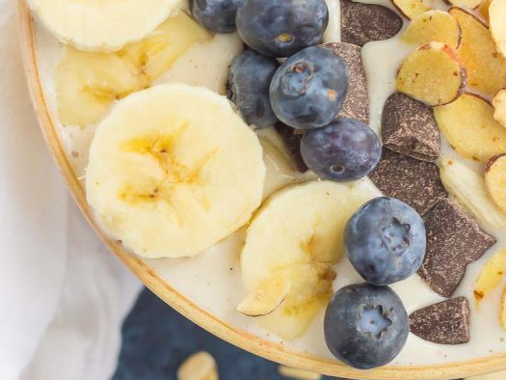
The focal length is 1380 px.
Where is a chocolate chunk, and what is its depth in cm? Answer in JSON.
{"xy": [451, 246], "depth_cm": 23.9}
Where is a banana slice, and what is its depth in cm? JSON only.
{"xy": [173, 170], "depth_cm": 23.2}
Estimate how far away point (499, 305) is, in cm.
24.2
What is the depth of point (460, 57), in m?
0.242
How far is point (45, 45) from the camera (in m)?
0.239
